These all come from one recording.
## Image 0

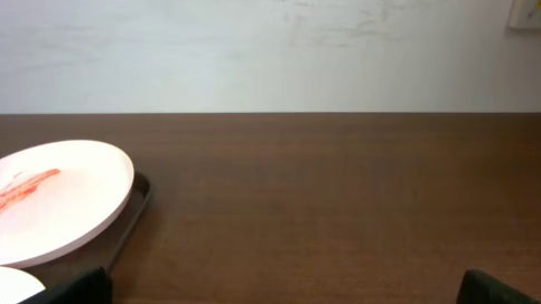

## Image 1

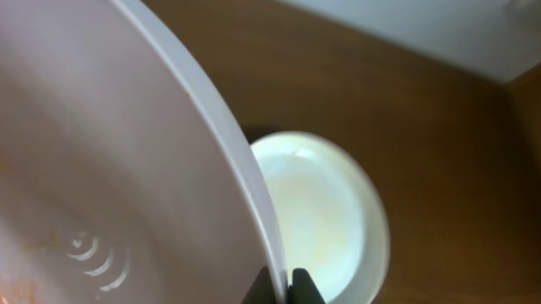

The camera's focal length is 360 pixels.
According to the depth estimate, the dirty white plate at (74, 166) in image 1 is one hundred thirty-nine millimetres from the camera.
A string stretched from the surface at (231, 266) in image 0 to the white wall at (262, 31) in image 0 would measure three hundred seventy-three millimetres.
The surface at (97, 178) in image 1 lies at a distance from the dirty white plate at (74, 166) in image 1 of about ten millimetres.
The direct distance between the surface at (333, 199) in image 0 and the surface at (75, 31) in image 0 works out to four hundred seventy-five millimetres.
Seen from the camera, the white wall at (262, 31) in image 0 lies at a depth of five hundred fifty-nine millimetres.
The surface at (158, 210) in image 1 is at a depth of one hundred thirty-four millimetres.
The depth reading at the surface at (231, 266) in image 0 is three hundred twenty-three millimetres.
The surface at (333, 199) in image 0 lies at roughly four hundred five millimetres from the camera.
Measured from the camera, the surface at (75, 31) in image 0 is five hundred seventy-three millimetres away.
